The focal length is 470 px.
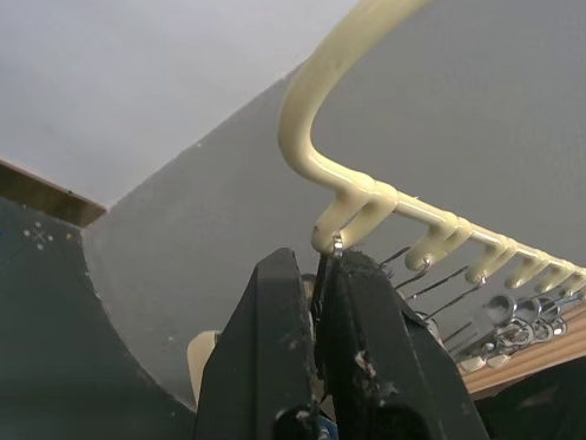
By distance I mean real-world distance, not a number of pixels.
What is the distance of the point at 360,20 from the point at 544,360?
23.03 inches

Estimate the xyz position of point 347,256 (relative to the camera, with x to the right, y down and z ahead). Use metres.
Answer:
(0.009, 0.006, 0.083)

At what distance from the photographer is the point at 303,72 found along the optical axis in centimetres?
6.9

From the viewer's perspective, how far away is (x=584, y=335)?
50.6 cm

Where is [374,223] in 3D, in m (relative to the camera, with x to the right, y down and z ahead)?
(0.016, 0.001, 0.091)

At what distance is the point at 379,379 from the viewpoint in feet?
0.200

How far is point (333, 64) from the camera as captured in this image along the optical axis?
67 mm

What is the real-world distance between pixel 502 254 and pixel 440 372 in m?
0.085

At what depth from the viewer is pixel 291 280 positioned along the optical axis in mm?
79

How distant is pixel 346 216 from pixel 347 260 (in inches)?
0.39

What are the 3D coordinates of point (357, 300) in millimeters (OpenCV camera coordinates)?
(10, 13, 74)

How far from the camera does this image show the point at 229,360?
0.066m

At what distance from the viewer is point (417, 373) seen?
6.2 centimetres

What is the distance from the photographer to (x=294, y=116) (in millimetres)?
74

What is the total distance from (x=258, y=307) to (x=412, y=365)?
0.080 ft

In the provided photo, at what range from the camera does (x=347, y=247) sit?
91 mm
